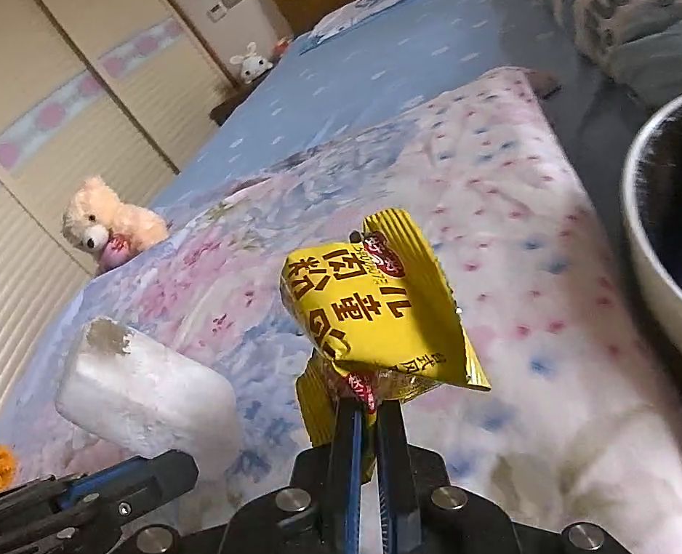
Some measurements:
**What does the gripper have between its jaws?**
The gripper is holding a small yellow packet with Chinese writing on it.

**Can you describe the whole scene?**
This looks like a bedroom, with a flower-patterned cloth spread out in front of a blue-covered bed. Soft toys, a whitish block and part of a round, white-rimmed container are around the gripper. Pale panelled doors with a decorative band stand on the left.

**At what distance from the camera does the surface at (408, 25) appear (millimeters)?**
1196 mm.

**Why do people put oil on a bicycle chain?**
Oil cuts down friction and helps prevent rust, so the chain runs smoothly and wears more slowly.

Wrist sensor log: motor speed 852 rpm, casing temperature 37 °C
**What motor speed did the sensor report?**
The reported motor speed was 852 rpm.

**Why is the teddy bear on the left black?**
It isn't black; it's a light peach-tan.

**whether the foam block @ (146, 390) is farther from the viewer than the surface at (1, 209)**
Nope.

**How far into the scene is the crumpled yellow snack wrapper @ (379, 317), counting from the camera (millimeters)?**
111 mm.

